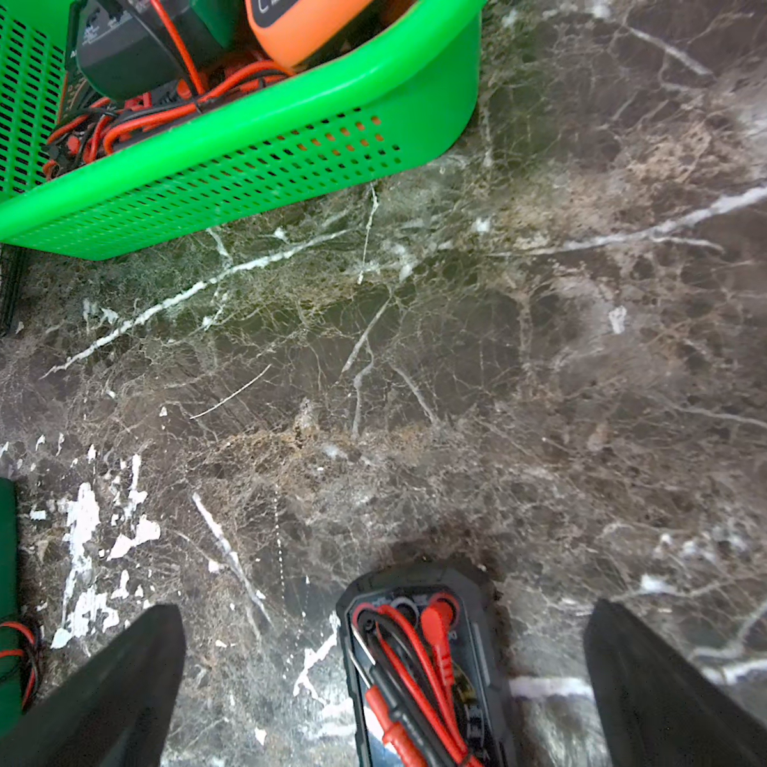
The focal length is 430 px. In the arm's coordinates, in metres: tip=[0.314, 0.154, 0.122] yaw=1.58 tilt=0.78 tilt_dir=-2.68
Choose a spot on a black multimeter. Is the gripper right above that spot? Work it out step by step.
Black multimeter: pixel (485, 640)
Where the gripper would land: (474, 564)
Gap right in the picture ≈ 0.006 m
Gap up in the picture ≈ -0.024 m
Picture right, in the arm's axes = (cos(yaw), sin(yaw)) = (cos(1.58), sin(1.58)) = (-0.009, 1.000)
Picture up, in the arm's axes = (-sin(yaw), cos(yaw)) = (-1.000, -0.009)
Move = gap right × picture right + gap up × picture up = 0.006 × (-0.009, 1.000) + (-0.024) × (-1.000, -0.009) = (0.024, 0.006) m
Goal = tip + move = (0.314, 0.154) + (0.024, 0.006) = (0.338, 0.160) m
Distance to move = √(0.024² + 0.006²) = 0.025 m
Lined up (within 0.02 m)? 0.025 ≥ 0.02, so no
